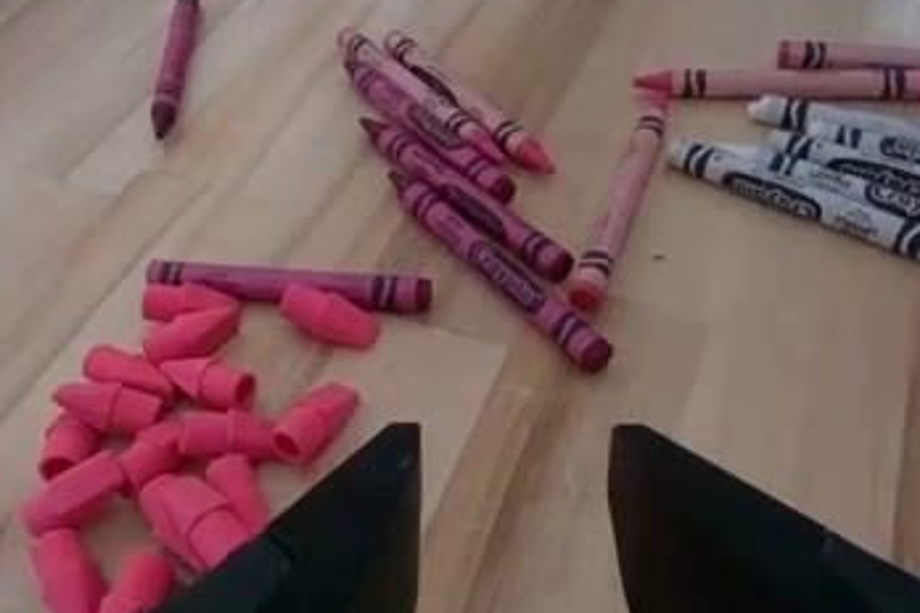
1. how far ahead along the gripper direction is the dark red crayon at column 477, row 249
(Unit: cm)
12.9cm
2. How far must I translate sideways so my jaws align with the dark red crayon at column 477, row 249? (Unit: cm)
Left 0.2cm
